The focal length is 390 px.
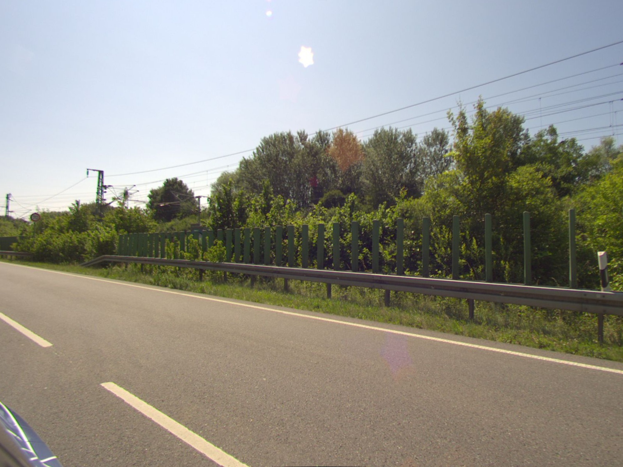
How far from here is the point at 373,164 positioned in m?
47.6

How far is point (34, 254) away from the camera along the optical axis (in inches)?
1102

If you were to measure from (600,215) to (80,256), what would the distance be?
96.0 ft

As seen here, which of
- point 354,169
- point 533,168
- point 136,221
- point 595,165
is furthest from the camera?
point 354,169

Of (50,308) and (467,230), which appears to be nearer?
(50,308)

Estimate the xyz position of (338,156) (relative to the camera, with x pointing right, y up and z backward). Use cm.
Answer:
(386, 1032, -5360)

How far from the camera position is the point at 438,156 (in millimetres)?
50349

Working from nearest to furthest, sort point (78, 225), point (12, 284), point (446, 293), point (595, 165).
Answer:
point (446, 293)
point (12, 284)
point (78, 225)
point (595, 165)

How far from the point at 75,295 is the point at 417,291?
9.53m

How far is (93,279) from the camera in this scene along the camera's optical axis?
633 inches

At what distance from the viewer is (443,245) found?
35.1ft

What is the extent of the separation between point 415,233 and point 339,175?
4423 centimetres

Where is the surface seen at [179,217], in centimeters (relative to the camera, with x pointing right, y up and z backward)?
(-2581, 310, -7707)

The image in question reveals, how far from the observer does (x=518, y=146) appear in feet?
138

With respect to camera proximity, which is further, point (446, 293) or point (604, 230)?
point (604, 230)

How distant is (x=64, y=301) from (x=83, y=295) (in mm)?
1188

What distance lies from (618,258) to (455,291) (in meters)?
4.69

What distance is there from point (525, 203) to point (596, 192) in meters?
2.25

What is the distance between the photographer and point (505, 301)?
625cm

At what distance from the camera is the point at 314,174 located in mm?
57176

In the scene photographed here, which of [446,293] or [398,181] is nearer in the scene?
[446,293]

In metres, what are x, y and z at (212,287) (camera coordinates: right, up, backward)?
(-3.32, -1.77, -13.30)

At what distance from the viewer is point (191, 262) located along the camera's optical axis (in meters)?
16.0
